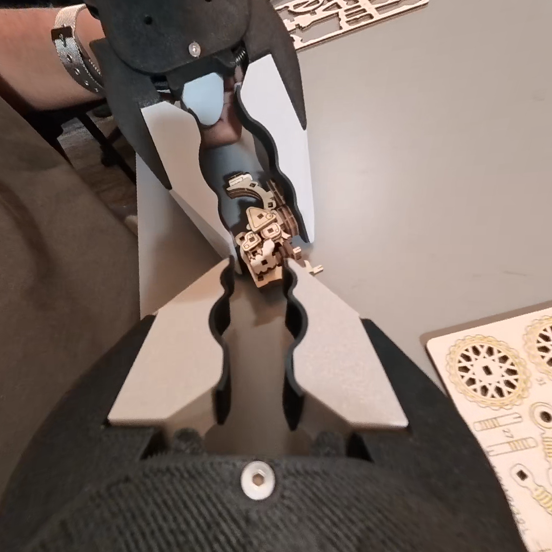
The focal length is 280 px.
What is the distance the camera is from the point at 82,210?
229 mm

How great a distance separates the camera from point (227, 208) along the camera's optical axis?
8.43 inches

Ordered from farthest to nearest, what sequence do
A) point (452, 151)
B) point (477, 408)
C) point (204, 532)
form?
point (452, 151), point (477, 408), point (204, 532)

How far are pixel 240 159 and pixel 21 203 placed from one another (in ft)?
0.549

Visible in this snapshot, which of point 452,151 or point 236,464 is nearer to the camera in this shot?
point 236,464

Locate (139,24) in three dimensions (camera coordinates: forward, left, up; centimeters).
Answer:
(13.1, 6.4, 11.6)

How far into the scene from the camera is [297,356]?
0.079 m

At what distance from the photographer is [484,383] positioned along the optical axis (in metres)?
0.137

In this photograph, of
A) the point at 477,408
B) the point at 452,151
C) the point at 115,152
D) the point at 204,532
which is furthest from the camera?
the point at 115,152

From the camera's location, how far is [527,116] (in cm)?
20.4

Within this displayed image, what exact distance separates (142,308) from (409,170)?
205 millimetres

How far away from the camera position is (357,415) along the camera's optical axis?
0.065 meters

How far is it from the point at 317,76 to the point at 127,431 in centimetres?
30.4

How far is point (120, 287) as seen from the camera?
0.217 metres

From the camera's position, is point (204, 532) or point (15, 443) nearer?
point (204, 532)

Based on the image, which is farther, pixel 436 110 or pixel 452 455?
pixel 436 110

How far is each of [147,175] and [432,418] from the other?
264 millimetres

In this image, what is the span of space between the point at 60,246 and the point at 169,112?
0.140 m

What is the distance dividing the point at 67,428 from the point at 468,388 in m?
0.158

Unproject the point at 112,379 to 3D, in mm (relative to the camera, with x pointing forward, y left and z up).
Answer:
(69, 42, -26)

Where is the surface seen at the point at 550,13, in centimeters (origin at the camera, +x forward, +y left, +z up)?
(24.5, -21.6, 20.7)

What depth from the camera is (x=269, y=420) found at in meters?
0.146

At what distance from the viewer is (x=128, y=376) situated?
0.070 metres
